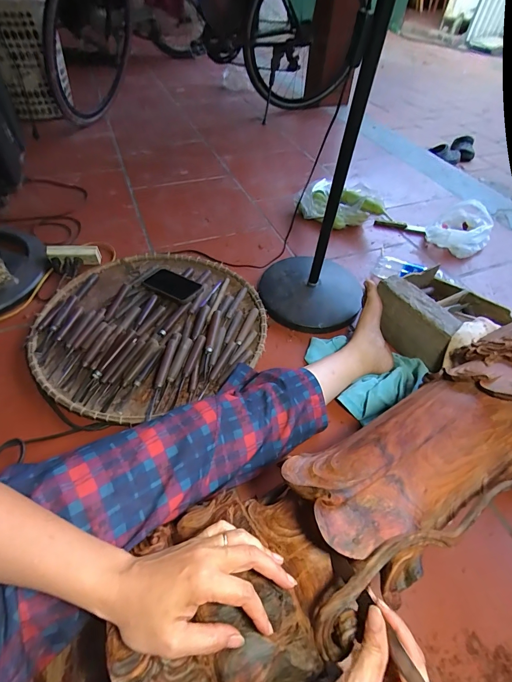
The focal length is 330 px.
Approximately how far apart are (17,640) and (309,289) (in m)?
0.78

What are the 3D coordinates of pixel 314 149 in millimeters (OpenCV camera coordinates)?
(357, -1166, 2007)

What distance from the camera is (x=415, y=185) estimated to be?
1389mm

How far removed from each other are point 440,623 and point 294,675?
303mm

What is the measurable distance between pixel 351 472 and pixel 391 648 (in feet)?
0.53

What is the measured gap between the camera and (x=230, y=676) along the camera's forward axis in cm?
27.7

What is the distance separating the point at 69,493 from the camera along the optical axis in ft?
1.24

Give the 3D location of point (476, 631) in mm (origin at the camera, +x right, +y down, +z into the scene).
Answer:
(311, 410, 465)

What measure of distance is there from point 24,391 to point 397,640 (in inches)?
28.82

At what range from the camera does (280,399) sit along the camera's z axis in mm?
584

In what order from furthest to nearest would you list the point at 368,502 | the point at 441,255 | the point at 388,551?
the point at 441,255 → the point at 368,502 → the point at 388,551

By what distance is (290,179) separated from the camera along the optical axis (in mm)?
1386

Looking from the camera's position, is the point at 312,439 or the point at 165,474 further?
the point at 312,439

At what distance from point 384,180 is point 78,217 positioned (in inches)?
46.83

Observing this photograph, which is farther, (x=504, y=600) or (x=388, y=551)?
(x=504, y=600)

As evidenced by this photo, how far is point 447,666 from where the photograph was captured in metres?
0.44

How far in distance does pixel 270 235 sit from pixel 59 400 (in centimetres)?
76.0

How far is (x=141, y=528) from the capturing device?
0.39 meters

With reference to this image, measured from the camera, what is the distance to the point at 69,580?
27.7 cm

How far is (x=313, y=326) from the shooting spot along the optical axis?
80.7 cm

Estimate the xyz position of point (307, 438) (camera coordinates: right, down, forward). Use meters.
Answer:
(0.097, 0.184, 0.622)

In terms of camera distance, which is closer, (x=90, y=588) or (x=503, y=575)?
(x=90, y=588)

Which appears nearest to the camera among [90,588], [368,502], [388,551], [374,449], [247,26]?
[90,588]
